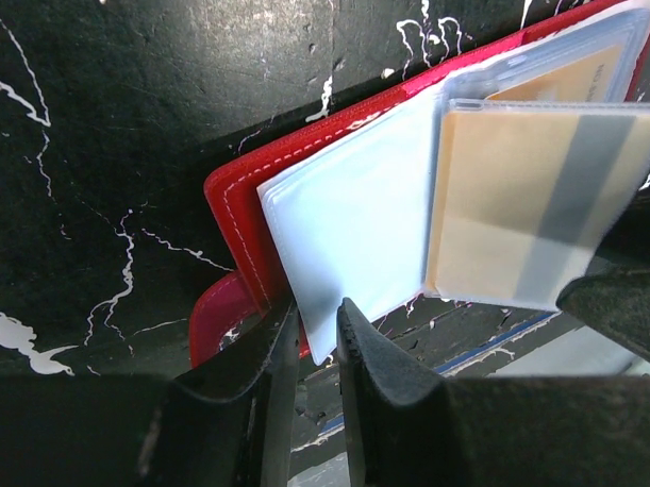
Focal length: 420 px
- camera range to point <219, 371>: 8cm
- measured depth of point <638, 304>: 11cm
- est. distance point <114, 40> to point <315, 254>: 7cm
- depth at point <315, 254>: 12cm
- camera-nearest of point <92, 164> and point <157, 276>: Point <92, 164>
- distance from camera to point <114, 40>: 8cm
